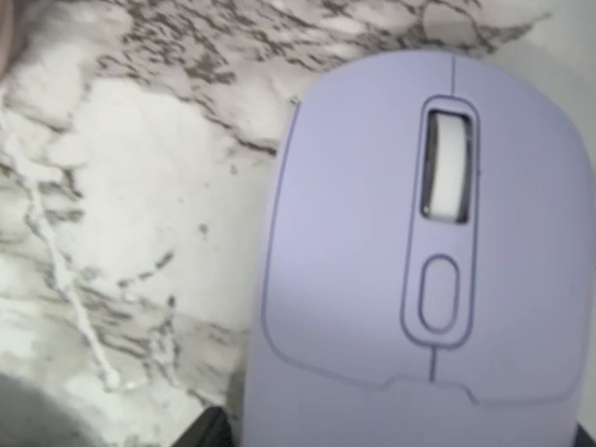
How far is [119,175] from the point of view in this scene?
0.107 meters

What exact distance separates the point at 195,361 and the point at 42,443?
3.5 cm

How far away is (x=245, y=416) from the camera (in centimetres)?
7.6

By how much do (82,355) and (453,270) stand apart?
82mm

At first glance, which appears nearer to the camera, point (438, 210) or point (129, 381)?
point (438, 210)

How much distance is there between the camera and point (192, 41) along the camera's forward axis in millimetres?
104

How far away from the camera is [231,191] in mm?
104

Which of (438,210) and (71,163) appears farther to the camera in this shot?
(71,163)

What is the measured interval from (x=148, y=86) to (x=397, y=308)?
0.072 meters

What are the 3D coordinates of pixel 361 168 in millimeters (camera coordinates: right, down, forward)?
(10, -8, 71)

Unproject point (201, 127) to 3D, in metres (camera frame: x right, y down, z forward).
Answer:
(-0.020, -0.020, 0.104)

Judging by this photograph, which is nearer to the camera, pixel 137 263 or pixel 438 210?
pixel 438 210

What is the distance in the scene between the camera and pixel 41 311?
111 mm

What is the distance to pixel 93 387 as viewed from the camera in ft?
0.362

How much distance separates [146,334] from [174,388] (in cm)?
1.2

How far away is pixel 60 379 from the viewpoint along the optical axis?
11.1 centimetres

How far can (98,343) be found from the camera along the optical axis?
110mm

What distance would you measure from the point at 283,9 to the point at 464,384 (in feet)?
0.263

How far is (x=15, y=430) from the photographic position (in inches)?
4.45

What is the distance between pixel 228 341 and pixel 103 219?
0.036m

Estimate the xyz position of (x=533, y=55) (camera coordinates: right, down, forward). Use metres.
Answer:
(0.053, -0.035, 0.093)
